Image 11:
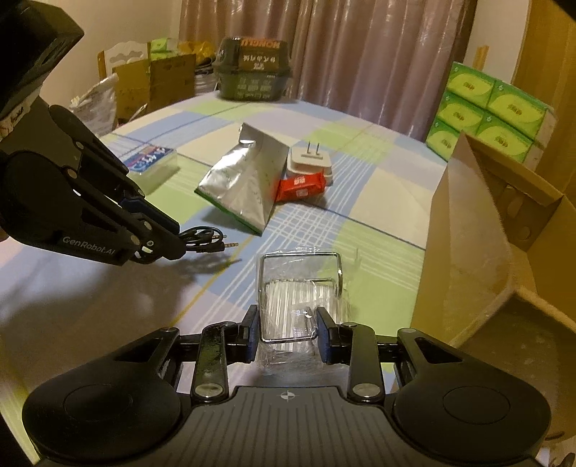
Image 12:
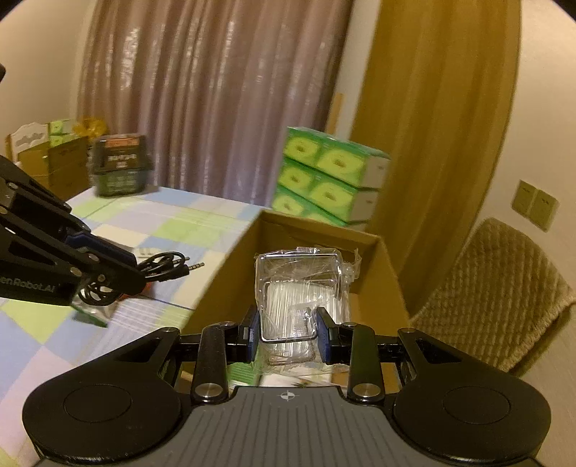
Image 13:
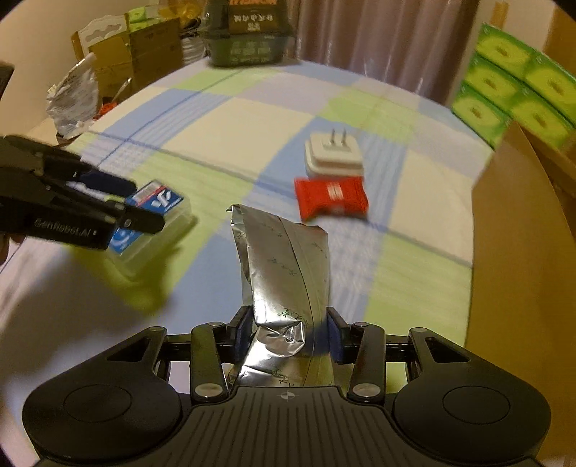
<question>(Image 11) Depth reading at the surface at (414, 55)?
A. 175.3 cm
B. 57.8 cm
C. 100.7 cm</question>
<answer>C.</answer>
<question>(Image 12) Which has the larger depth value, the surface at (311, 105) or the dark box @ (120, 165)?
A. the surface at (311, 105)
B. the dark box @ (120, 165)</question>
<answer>A.</answer>
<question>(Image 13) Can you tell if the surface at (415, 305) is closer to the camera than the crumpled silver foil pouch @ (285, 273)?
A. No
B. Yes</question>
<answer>A.</answer>
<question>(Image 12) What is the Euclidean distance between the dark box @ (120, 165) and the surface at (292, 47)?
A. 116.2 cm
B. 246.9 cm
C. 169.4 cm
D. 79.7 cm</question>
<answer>A.</answer>
